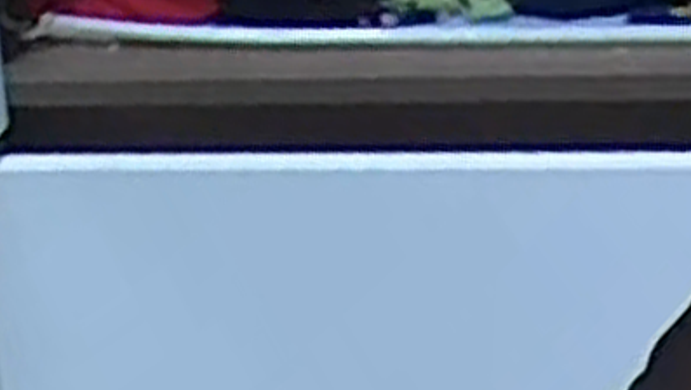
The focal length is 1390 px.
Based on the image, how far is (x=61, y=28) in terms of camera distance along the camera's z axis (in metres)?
0.860

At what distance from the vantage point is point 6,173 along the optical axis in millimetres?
833

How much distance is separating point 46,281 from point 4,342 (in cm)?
5.0

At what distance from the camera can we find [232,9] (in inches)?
34.59

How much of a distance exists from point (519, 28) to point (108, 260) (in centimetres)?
32.8

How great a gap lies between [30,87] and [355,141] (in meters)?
0.199

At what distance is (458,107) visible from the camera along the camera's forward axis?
2.830 ft

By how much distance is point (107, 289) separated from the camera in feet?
3.265

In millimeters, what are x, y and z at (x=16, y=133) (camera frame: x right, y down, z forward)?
(-199, -37, 826)

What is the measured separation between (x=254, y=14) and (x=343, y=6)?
56 mm

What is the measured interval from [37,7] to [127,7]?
5.7 cm

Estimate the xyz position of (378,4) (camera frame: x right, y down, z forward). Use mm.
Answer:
(21, -120, 885)

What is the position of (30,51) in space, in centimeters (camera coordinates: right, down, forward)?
(-19.6, -9.0, 85.2)

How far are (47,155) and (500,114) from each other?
0.279m

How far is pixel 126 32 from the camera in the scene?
2.806 ft

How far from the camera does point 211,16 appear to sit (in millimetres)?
879

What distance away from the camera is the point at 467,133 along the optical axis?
2.816 feet

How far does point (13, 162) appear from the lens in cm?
83.3
